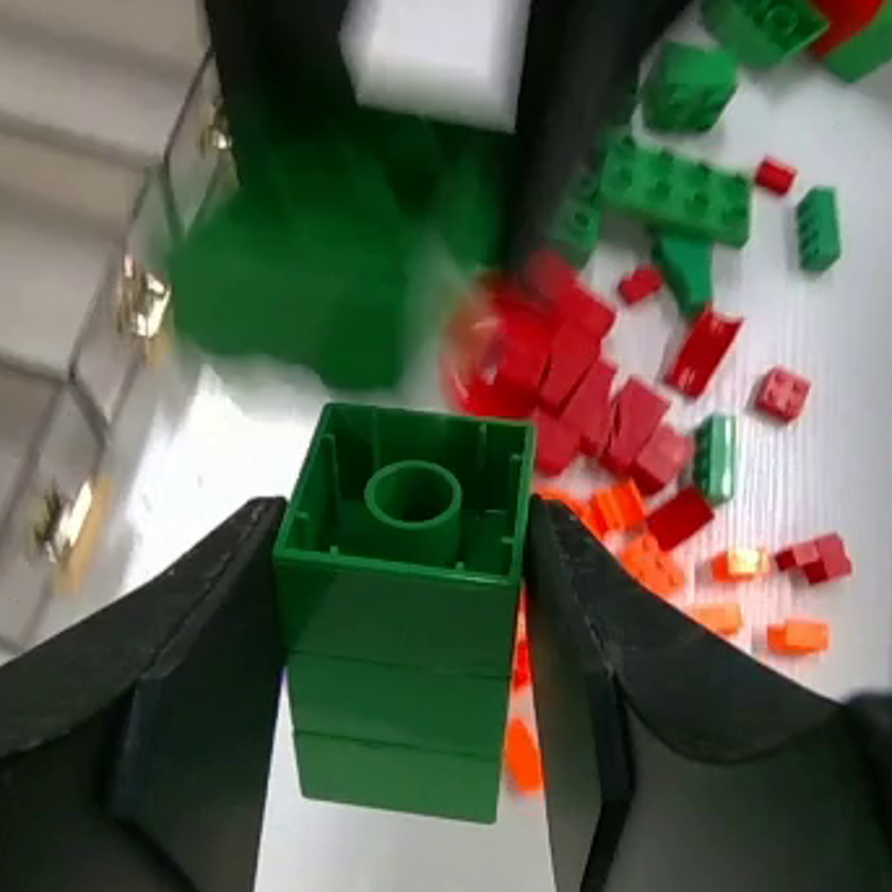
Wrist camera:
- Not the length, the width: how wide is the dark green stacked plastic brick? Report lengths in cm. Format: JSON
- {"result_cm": 3.1}
